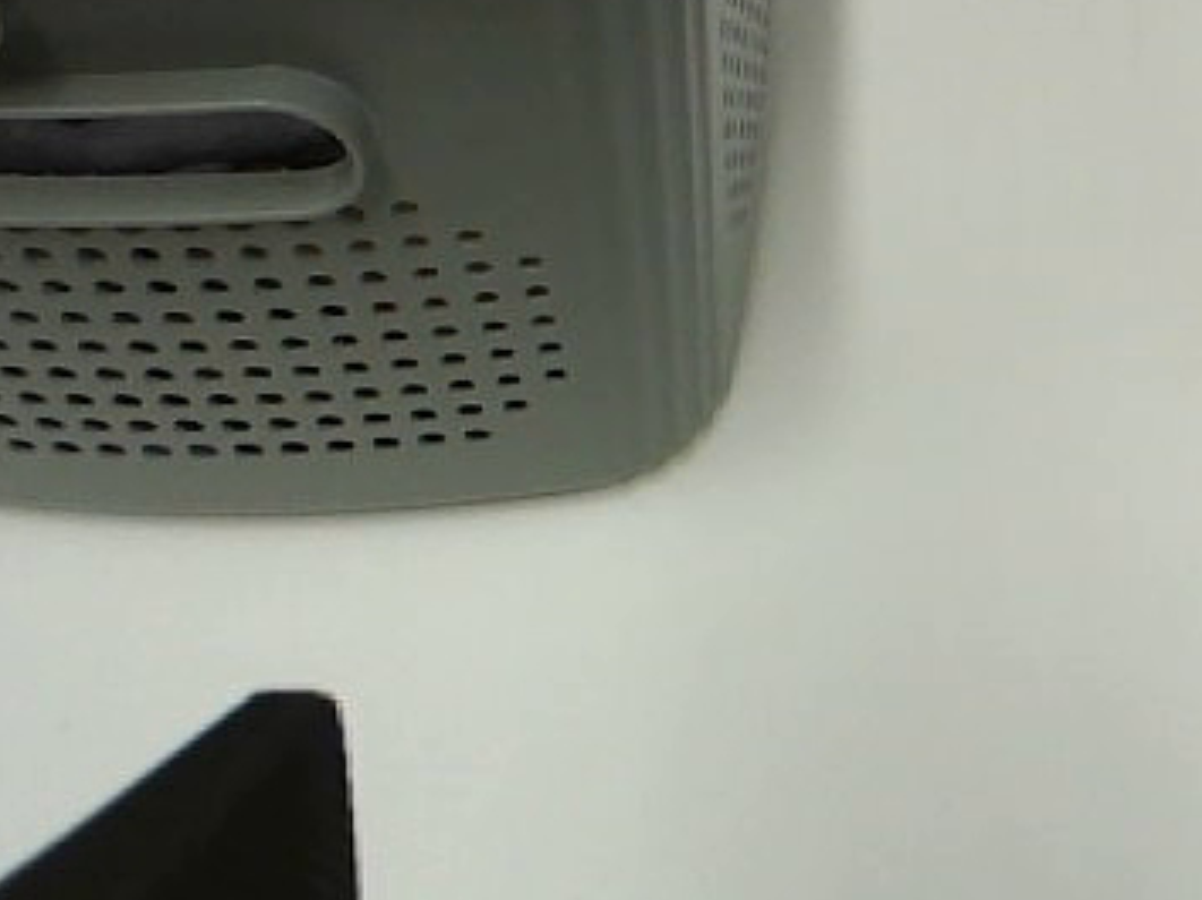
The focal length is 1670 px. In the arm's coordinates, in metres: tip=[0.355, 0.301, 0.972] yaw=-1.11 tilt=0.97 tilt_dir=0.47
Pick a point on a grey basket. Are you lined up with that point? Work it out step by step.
Grey basket: at (280, 273)
Going straight down, the gripper lands: below the picture
Offset right in the picture ≈ -0.110 m
Offset up in the picture ≈ 0.158 m
Picture right, in the arm's axes = (cos(yaw), sin(yaw)) = (cos(-1.11), sin(-1.11)) = (0.445, -0.896)
Picture up, in the arm's axes = (-sin(yaw), cos(yaw)) = (0.896, 0.445)
Move = offset right × picture right + offset up × picture up = -0.110 × (0.445, -0.896) + 0.158 × (0.896, 0.445) = (0.093, 0.169) m
Target = tip + move = (0.355, 0.301) + (0.093, 0.169) = (0.448, 0.470) m
Length of the move = √(0.093² + 0.169²) = 0.193 m
Lined up (within 0.02 m)? 0.193 ≥ 0.02, so no
